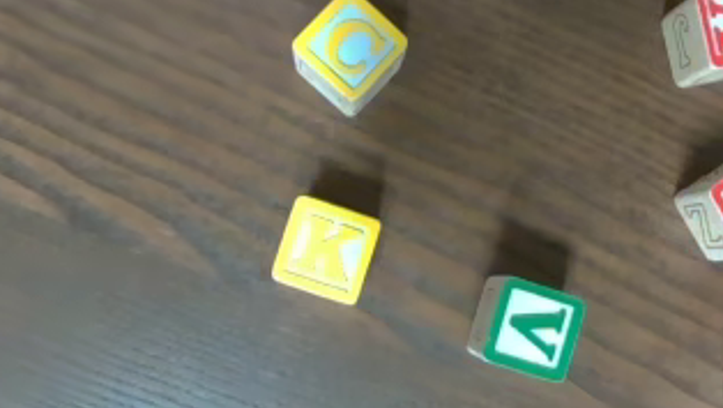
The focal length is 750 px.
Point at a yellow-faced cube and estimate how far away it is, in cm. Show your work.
Location: (351, 44)
Opposite edges: (316, 88), (383, 16)
Size in pixels = sqrt((383 - 316)**2 + (88 - 16)**2) = 98 px
Actual size ~ 3.4 cm
Distance from the camera = focal length * actual size / size in pixels = 750 * 3.4 / 98 = 26.0 cm
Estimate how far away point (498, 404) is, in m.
0.284
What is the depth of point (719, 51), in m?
0.268
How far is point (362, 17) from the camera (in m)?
0.258
